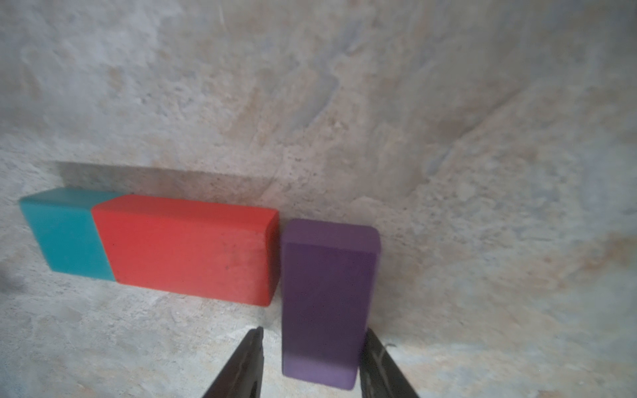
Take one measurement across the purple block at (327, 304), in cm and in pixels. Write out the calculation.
Physical span ≈ 2.9 cm
Endpoints: (281, 300), (369, 309)
Apparent span = √((369 - 281)² + (309 - 300)²) = 88 px
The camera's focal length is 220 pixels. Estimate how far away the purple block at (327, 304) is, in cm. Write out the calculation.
Depth = focal length · physical span / apparent span = 220 · 2.9 / 88 = 7.2 cm
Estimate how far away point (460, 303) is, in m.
0.085
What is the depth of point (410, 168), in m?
0.070
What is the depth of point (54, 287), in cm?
12.4
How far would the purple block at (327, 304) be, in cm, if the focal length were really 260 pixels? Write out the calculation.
Depth = focal length · physical span / apparent span = 260 · 2.9 / 88 = 8.6 cm
